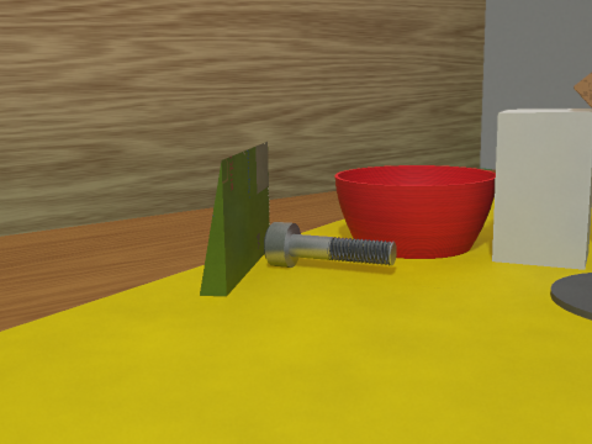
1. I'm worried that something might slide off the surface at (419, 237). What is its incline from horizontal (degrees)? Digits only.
68
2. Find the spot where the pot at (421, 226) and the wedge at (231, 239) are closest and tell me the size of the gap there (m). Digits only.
0.049
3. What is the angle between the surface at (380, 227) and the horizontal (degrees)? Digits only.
70
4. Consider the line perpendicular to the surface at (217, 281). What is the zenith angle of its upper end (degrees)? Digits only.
90
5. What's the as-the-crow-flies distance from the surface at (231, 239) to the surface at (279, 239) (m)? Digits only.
0.050
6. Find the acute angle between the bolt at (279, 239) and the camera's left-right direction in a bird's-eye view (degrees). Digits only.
23
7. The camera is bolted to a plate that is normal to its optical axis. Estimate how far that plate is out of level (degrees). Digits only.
79
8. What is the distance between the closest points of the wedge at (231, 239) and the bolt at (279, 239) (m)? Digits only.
0.009
